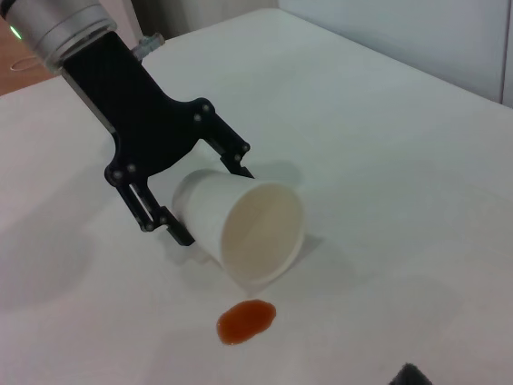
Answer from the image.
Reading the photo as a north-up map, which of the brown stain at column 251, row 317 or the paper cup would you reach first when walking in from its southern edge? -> the brown stain
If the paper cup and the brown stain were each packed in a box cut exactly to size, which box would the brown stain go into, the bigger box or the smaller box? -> the smaller box
